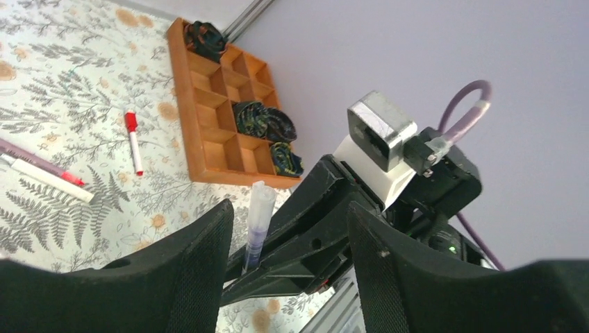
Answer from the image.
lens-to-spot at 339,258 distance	22.5 centimetres.
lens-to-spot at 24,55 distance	39.7 centimetres.
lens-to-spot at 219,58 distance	62.7 centimetres.
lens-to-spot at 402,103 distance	63.5 centimetres.
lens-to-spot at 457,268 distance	7.0 centimetres.
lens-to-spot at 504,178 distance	55.5 centimetres.
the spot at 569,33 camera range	48.7 centimetres.
